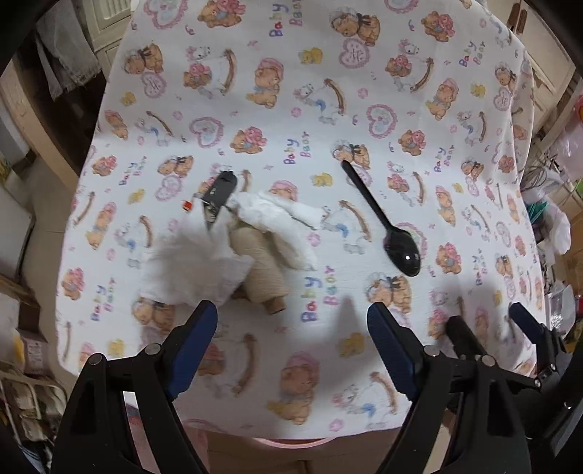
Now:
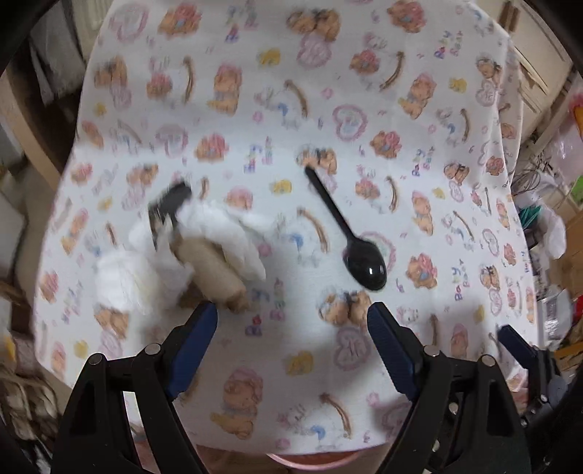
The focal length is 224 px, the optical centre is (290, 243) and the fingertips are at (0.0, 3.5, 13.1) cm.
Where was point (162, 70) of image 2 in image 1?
[201, 61]
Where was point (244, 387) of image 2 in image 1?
[301, 372]
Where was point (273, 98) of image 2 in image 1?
[312, 94]
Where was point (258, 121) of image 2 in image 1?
[296, 116]
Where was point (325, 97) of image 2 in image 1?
[361, 96]
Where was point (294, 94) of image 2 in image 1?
[332, 92]
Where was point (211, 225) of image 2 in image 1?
[267, 215]
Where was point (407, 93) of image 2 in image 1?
[433, 96]
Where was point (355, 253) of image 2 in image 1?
[393, 242]
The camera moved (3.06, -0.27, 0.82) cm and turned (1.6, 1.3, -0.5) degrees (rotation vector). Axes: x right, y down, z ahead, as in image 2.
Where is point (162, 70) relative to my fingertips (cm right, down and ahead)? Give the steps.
Same point in image 1: (201, 61)
Lens distortion: too large to triangulate
Depth ≈ 11.6 cm
Right of the camera ≈ -10.1 cm
Down from the camera ≈ -13.7 cm
From the fingertips = (right, down, depth) − fingertips = (-10.1, -13.7, 11.6) − (0.0, 3.5, 13.1) = (-10.1, -17.2, -1.5) cm
Between the fingers? no
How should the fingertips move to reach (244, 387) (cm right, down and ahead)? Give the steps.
Same point in image 1: (301, 372)
Lens distortion: too large to triangulate
Depth ≈ 11.1 cm
Right of the camera ≈ -2.7 cm
Down from the camera ≈ 8.5 cm
From the fingertips = (right, down, depth) − fingertips = (-2.7, 8.5, 11.1) − (0.0, 3.5, 13.1) = (-2.7, 5.0, -2.0) cm
Between the fingers? no
